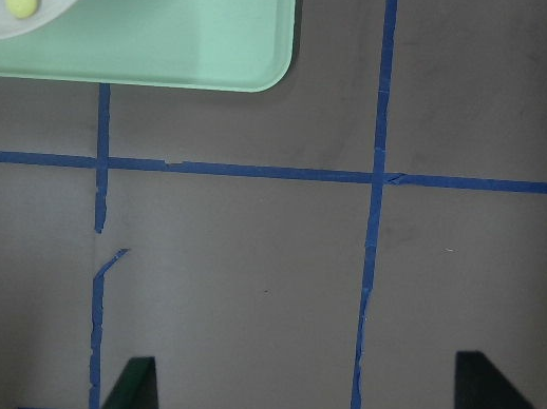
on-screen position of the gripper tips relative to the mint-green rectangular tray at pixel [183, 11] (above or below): Below.
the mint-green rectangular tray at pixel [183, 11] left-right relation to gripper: Left.
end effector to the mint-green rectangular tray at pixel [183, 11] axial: 27.0 cm.
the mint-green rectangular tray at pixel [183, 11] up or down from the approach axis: Up.
